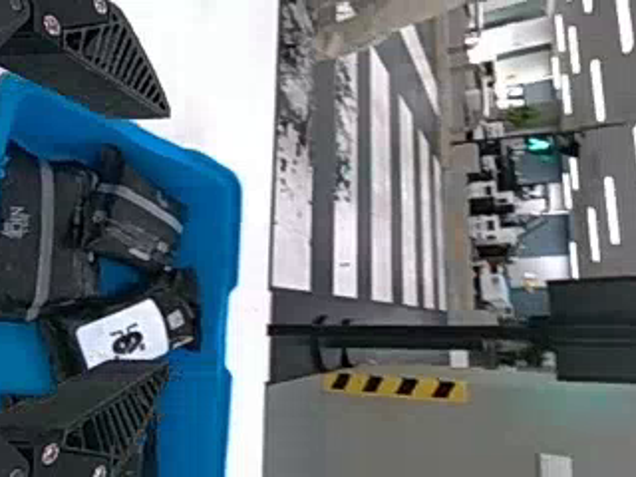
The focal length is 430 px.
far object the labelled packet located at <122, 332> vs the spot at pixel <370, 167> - The spot at pixel <370, 167>
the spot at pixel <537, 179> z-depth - 6.53 meters
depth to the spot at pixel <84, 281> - 0.33 meters
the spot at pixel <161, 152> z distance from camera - 0.38 meters
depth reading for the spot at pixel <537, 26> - 6.41 meters
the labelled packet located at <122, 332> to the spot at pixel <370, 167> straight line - 3.38 meters
